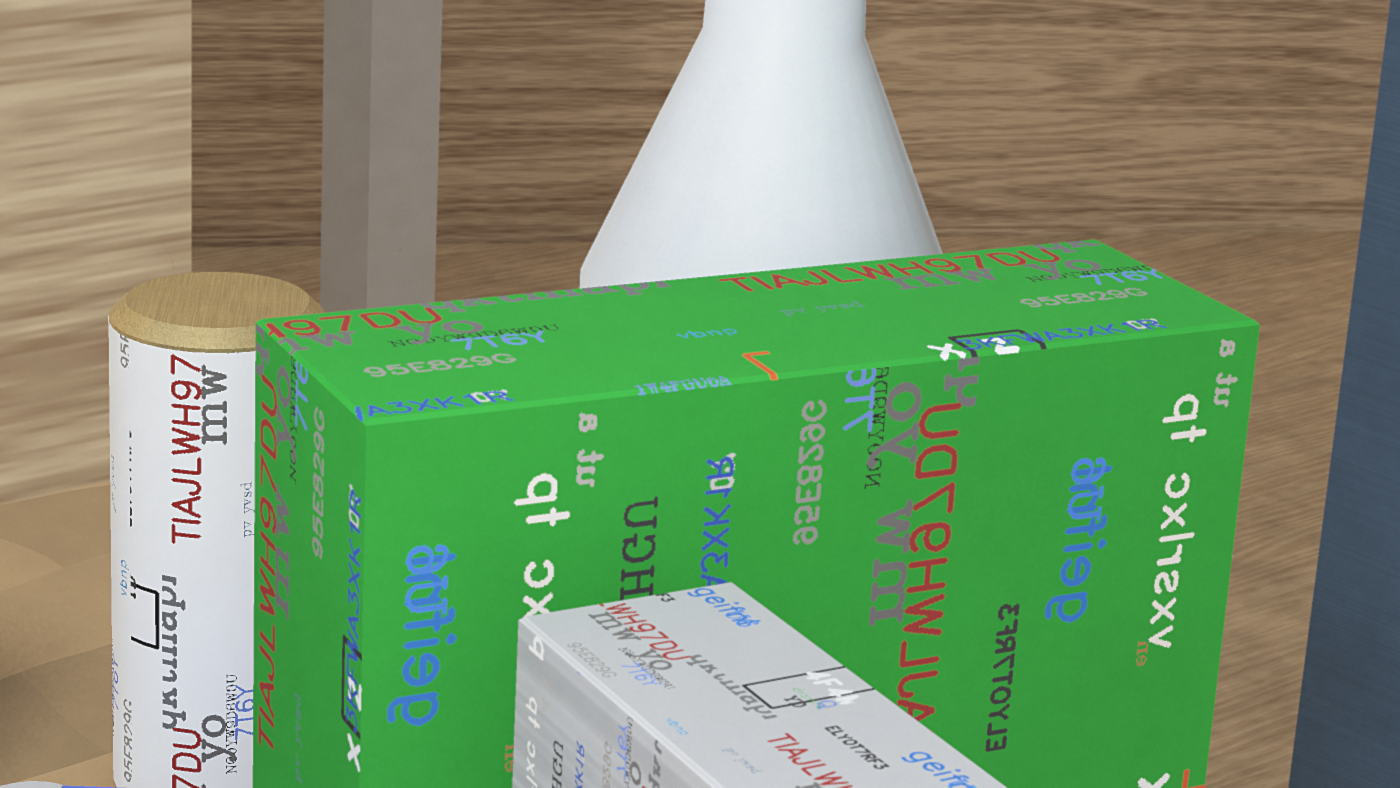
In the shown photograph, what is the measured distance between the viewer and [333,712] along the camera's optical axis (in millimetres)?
509

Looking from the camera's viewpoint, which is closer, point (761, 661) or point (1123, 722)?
point (761, 661)

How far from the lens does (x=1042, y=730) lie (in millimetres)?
562

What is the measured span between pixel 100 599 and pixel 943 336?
1.465 feet

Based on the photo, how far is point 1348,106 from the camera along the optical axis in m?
3.683

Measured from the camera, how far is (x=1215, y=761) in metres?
2.330

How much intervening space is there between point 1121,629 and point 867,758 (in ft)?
0.441

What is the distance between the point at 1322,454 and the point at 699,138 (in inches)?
96.97

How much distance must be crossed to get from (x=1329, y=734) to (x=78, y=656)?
48.12 inches

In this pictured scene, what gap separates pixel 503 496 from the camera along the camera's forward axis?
49.5 cm

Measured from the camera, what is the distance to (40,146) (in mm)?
1115

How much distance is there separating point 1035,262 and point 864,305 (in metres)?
0.047

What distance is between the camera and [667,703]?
45.3 centimetres

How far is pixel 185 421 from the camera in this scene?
745 mm

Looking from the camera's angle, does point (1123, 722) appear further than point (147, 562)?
No

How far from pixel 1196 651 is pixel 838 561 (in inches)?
3.26

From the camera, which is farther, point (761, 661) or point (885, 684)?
point (885, 684)

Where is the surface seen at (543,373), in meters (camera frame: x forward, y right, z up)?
(0.505, -0.026, 0.003)

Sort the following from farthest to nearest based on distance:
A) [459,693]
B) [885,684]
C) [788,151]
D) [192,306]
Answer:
[192,306] → [788,151] → [885,684] → [459,693]

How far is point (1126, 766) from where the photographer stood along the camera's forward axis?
57.4 cm

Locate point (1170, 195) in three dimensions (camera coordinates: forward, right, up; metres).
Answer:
(3.669, 0.558, 0.235)

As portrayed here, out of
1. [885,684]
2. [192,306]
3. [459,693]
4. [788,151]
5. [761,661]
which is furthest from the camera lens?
[192,306]

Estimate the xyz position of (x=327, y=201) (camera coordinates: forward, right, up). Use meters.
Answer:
(2.525, -0.304, 0.157)
